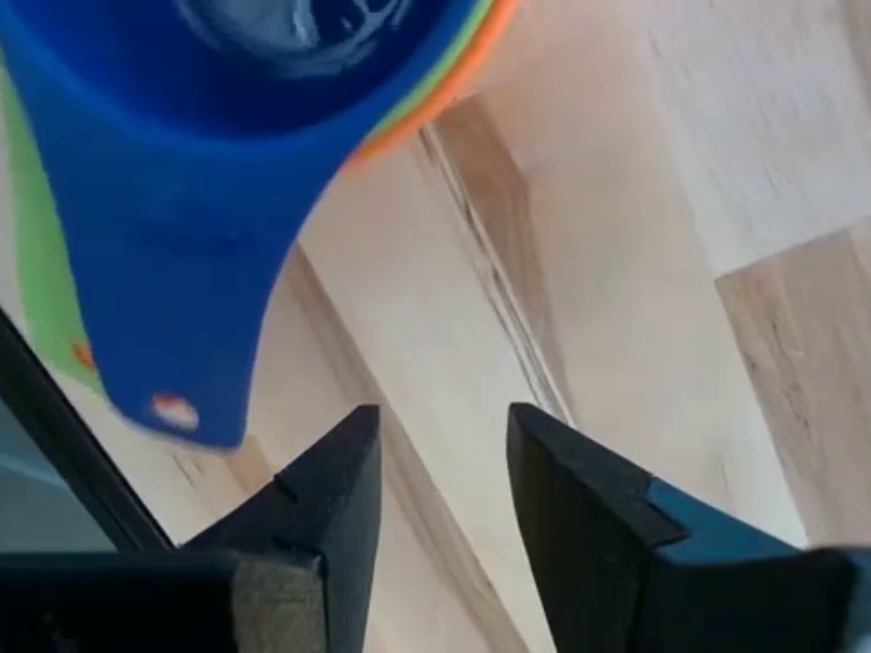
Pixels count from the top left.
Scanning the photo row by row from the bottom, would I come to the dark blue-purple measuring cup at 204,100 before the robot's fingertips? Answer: no
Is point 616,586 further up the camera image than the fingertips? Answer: no
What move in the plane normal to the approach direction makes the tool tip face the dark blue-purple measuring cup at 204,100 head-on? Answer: left: 43 millimeters, up: 57 millimeters
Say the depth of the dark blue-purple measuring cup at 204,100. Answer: 100 millimeters
